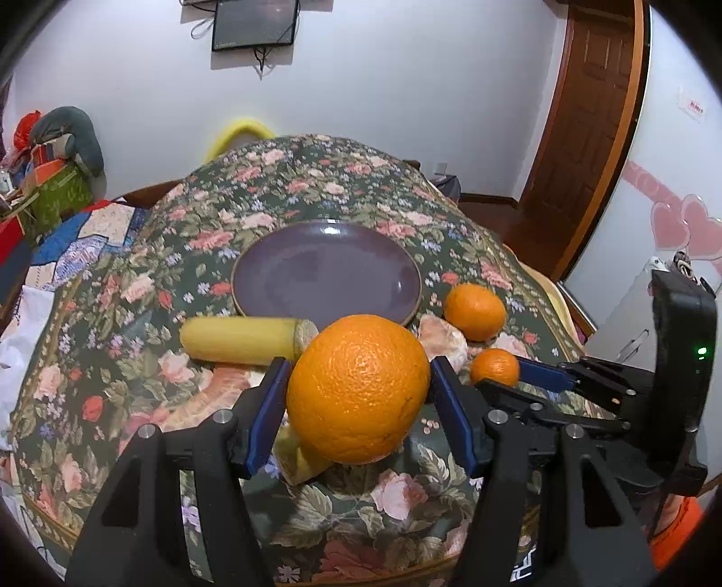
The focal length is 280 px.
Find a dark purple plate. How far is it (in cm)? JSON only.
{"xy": [321, 272], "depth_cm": 30.2}
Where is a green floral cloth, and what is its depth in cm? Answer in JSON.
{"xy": [297, 180], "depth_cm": 50.6}
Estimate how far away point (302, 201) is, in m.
0.454
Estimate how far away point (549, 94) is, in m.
1.379
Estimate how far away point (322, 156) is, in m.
0.595
